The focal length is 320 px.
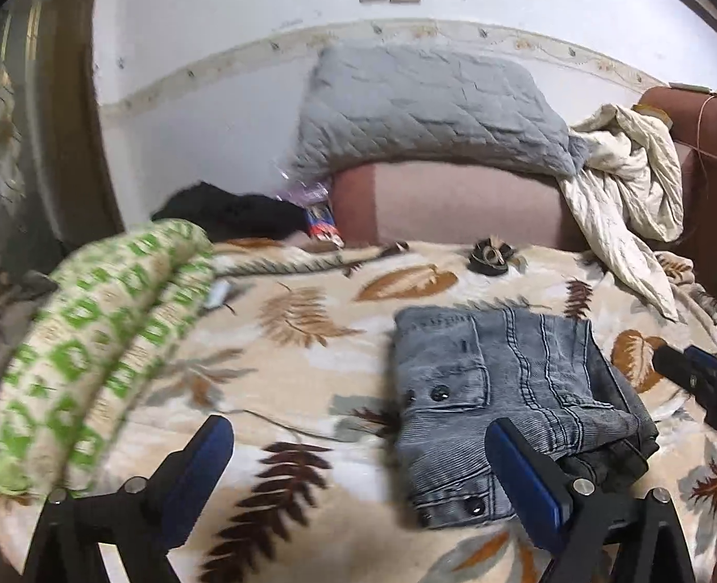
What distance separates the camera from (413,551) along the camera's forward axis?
0.525ft

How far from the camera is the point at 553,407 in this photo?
0.640ft

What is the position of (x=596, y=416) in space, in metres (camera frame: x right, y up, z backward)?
(0.180, -0.088, -0.176)

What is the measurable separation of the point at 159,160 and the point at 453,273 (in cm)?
102.5

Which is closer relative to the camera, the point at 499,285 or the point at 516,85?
the point at 499,285

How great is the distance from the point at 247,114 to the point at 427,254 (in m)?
0.691

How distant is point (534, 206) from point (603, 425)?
0.539 metres

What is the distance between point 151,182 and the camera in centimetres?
92.7

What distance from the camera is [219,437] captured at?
9.5cm

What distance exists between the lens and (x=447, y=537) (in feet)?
0.547

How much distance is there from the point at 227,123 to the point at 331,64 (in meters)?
0.387

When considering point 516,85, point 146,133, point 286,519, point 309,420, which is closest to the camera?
point 286,519

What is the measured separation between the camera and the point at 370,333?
0.392m

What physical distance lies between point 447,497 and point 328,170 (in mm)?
644

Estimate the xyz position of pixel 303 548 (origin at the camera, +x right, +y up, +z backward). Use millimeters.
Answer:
(-38, -175, -164)

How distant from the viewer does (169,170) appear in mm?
904

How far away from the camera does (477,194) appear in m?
0.602

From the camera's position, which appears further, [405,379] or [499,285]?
[499,285]

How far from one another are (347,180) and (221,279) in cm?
33.2

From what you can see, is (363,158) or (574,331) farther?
(363,158)

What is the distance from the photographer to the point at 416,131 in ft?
1.879

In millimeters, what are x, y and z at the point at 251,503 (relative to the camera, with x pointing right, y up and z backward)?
(-83, -159, -193)

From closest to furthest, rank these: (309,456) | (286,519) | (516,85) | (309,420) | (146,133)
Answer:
(286,519) < (309,456) < (309,420) < (516,85) < (146,133)
